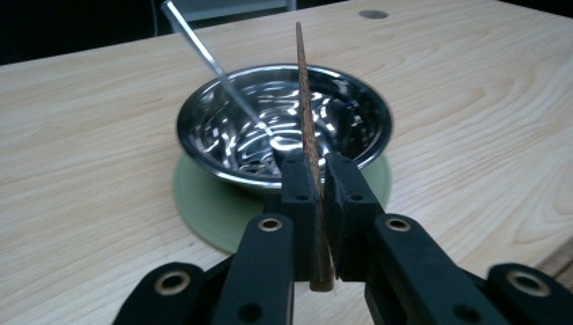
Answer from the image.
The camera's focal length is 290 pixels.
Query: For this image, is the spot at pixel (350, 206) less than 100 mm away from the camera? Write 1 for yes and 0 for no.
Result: 1
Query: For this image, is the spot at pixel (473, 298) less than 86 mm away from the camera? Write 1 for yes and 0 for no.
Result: 1
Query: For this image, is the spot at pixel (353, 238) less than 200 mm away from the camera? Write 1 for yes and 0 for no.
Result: 1
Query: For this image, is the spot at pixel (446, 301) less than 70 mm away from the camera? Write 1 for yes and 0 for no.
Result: 1
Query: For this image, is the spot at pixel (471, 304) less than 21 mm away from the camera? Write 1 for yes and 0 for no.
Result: 0
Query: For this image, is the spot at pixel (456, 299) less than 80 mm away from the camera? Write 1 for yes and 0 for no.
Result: 1
